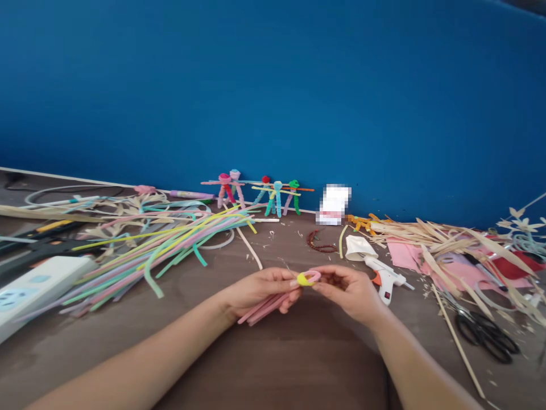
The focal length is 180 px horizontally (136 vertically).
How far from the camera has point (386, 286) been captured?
0.33 m

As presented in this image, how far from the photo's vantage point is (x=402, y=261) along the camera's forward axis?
0.40 metres

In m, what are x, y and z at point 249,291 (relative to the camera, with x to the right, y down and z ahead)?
(-0.028, 0.154, 0.263)

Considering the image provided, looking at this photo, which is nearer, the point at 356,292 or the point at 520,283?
the point at 356,292

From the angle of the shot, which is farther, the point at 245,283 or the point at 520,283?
the point at 520,283

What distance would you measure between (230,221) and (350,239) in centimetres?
29.4

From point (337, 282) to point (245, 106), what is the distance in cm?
150.9

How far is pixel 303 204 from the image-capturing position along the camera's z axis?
0.53 m

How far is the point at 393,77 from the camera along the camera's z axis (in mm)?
724

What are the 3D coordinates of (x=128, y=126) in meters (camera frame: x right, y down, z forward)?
(-1.054, -0.790, 1.693)

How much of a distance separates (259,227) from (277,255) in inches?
4.49

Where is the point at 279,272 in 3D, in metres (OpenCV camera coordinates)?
(0.012, 0.138, 0.290)

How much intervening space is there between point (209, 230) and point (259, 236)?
0.11 m

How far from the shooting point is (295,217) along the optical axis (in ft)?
1.78

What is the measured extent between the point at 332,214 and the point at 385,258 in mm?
210

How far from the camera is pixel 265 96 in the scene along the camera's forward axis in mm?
1206

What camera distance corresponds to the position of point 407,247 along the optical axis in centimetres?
44.0

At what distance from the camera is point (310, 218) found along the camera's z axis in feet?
1.78

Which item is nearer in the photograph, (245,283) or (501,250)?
(245,283)

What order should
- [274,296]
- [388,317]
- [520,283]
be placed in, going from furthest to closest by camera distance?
[520,283]
[274,296]
[388,317]

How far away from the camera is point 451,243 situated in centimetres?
42.2

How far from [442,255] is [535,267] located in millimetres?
182

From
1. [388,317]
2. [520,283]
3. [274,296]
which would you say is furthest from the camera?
[520,283]
